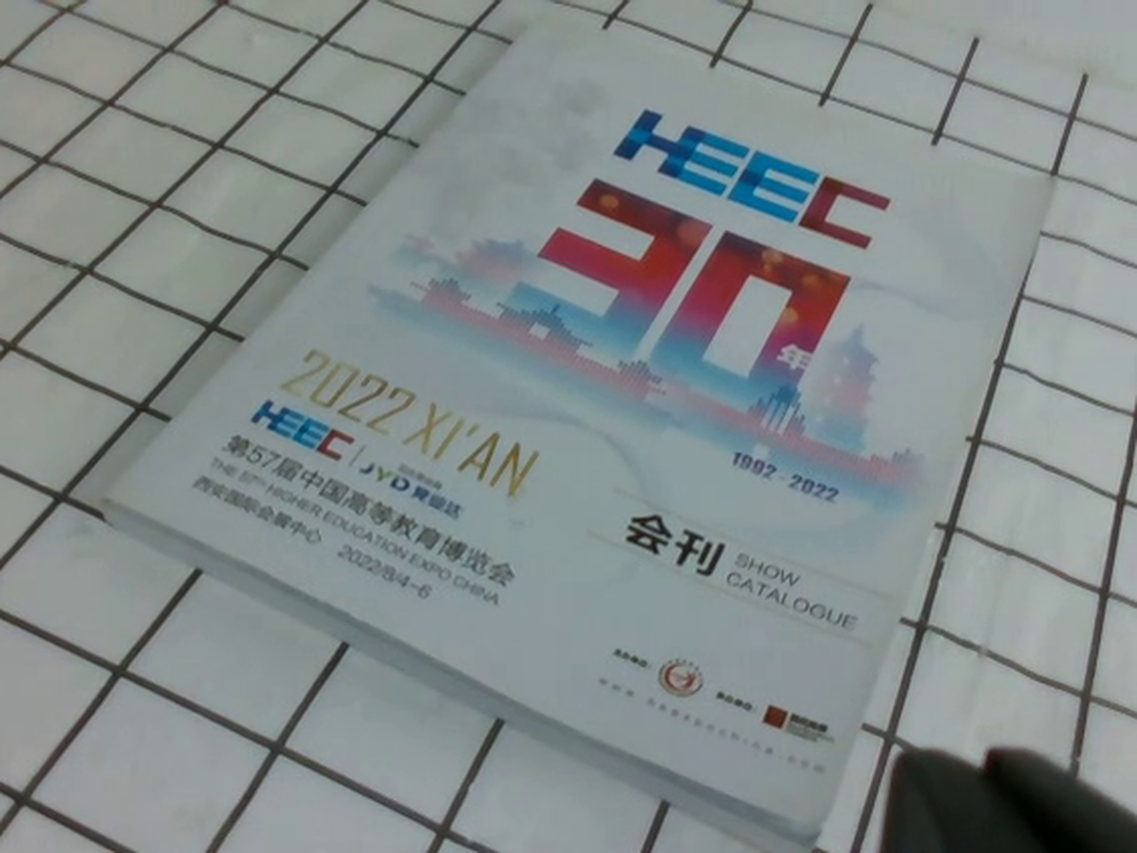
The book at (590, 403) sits 39 cm from the camera.
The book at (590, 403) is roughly 22 cm across.
